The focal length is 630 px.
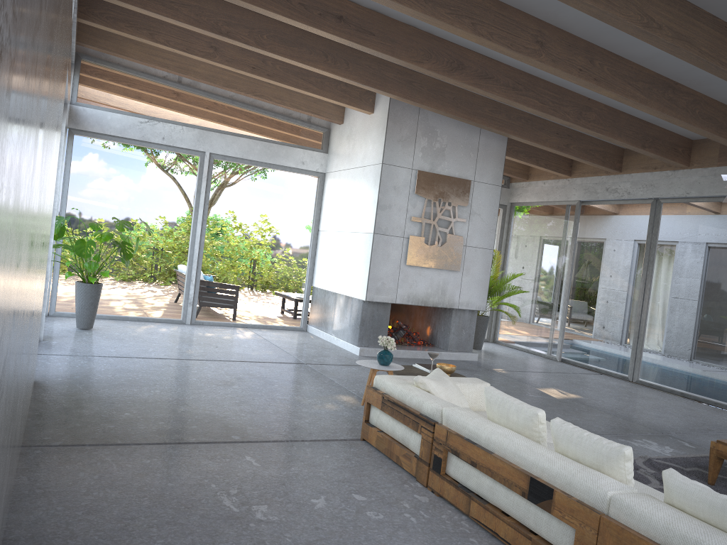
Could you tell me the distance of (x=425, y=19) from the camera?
5.54m

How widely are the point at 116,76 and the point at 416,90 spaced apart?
4399mm

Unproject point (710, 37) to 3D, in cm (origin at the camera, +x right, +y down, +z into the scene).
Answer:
(291, -197, 528)

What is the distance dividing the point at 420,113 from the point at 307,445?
5.68 meters

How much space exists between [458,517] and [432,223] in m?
5.87

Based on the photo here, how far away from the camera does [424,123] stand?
8887 millimetres

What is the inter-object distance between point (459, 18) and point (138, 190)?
575 cm

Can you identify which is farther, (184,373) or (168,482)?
(184,373)

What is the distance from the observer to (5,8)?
98 centimetres

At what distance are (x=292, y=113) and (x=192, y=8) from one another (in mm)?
3503

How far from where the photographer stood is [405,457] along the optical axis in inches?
166

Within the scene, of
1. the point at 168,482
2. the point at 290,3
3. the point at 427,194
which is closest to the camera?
the point at 168,482

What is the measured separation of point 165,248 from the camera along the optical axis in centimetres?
960

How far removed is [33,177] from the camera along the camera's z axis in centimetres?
213

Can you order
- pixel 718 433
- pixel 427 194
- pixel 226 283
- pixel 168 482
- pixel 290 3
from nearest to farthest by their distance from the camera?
1. pixel 168 482
2. pixel 290 3
3. pixel 718 433
4. pixel 427 194
5. pixel 226 283

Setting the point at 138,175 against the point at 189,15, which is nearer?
the point at 189,15

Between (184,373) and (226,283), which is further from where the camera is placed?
(226,283)

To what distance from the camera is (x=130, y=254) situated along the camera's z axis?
7.82 metres

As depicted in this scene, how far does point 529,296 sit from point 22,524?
9775mm

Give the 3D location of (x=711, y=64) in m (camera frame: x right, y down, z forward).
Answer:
(2.96, -1.76, 5.34)

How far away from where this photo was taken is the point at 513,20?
5839 millimetres

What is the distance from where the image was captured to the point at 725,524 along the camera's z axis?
2.42 m

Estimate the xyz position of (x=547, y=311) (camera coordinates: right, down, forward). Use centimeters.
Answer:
(322, 68, 1102)
